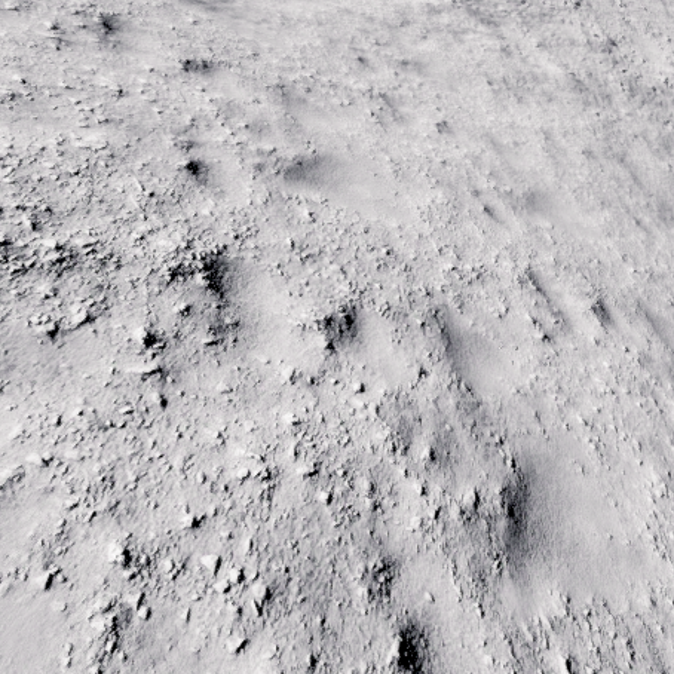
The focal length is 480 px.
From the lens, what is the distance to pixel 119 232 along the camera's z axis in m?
3.56

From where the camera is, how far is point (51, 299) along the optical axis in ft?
9.63

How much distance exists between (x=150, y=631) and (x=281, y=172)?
4.37 meters

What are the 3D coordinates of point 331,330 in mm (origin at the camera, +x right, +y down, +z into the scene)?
(-36, -39, 3797)

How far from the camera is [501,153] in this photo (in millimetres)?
8630

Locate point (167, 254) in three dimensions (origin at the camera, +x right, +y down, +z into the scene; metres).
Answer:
(-1.24, -0.59, 3.61)

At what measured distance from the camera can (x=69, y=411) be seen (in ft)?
8.20

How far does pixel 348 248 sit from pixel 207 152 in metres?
1.65

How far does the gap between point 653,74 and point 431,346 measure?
728 inches

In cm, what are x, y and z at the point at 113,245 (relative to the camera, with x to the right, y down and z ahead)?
(-156, -62, 345)

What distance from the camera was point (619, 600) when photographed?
3.20m

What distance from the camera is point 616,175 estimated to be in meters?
10.1

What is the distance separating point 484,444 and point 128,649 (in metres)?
2.74

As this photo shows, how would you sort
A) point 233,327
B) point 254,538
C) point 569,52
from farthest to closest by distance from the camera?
point 569,52, point 233,327, point 254,538

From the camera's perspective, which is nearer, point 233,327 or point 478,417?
point 233,327

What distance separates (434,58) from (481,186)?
5.08 metres

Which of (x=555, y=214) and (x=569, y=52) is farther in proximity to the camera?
(x=569, y=52)

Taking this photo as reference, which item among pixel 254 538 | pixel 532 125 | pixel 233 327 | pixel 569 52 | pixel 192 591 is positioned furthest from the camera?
pixel 569 52

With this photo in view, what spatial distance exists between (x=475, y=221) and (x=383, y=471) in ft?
14.4

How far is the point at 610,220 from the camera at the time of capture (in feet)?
28.0

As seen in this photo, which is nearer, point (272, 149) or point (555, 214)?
point (272, 149)

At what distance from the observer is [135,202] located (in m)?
3.86

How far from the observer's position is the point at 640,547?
3.67 m
